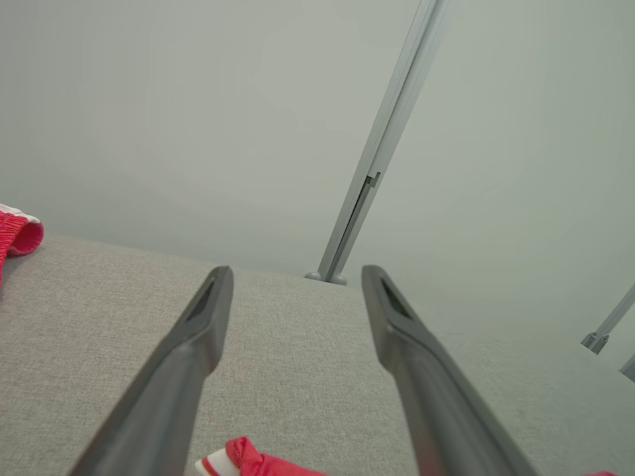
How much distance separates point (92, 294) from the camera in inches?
10.67

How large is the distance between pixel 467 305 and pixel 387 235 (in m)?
0.352

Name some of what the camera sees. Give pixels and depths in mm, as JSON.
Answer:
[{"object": "garment", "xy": [245, 459], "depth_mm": 148}]

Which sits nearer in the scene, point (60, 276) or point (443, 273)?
point (60, 276)

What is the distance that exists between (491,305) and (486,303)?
0.021 m

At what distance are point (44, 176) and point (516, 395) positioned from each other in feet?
2.511

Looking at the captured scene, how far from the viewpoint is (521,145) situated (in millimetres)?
749

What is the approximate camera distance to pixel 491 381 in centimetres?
34.1

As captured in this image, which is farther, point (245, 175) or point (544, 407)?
point (245, 175)

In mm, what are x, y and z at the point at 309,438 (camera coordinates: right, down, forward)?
(-5, 134, 210)

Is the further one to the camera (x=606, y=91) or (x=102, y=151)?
(x=606, y=91)

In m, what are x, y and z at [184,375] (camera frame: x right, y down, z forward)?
(-0.028, 0.029, 0.067)

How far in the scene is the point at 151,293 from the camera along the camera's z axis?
11.85 inches

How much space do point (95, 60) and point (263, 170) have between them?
31.9 cm

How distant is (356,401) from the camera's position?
0.253 metres

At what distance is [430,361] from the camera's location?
0.068 m

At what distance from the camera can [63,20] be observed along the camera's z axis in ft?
1.532

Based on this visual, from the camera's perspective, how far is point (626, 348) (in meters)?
1.034
